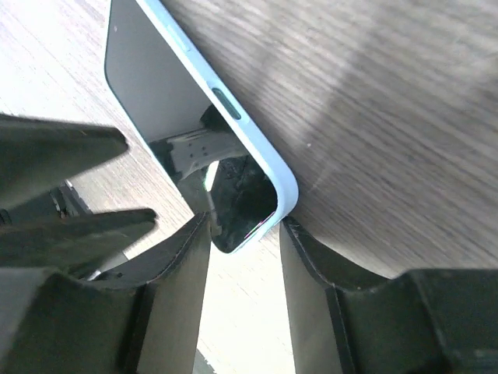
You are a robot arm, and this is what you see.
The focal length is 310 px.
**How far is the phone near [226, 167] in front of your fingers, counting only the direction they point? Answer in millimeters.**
19

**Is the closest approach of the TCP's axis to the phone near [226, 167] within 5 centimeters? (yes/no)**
Yes

